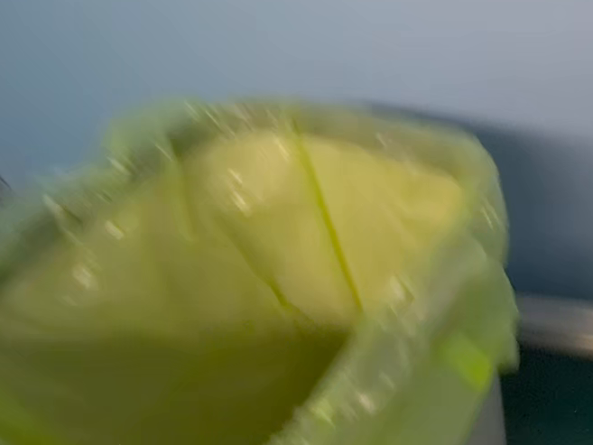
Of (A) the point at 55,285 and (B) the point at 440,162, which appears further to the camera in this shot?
(A) the point at 55,285

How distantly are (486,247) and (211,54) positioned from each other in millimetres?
357

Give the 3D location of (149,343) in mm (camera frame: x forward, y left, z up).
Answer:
(442, 86, -74)

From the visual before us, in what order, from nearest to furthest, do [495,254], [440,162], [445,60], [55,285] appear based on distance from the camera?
[495,254]
[440,162]
[55,285]
[445,60]

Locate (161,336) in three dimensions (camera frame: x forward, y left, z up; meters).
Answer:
(0.446, 0.080, -0.071)

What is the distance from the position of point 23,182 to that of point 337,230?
20.00 inches

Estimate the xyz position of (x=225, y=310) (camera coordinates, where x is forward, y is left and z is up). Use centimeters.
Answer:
(47.3, 4.4, -6.0)

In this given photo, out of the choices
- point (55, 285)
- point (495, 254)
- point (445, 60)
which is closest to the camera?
point (495, 254)

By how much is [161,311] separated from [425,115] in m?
0.228

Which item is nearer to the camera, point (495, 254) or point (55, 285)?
point (495, 254)

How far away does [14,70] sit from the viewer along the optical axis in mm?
715

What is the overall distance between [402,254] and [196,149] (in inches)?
5.57

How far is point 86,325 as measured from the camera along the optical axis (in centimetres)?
41.3

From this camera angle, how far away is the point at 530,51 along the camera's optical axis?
402 mm

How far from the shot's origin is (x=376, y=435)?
23.8cm

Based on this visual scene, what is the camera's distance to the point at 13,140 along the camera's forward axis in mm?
800

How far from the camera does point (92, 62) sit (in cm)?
65.0

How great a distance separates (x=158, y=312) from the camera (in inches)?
17.37

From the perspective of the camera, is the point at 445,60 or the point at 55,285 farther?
the point at 445,60

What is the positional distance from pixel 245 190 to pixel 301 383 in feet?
0.524

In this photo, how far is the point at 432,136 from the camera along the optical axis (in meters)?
0.346

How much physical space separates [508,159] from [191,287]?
24.3cm

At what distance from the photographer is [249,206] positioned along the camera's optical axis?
462 mm
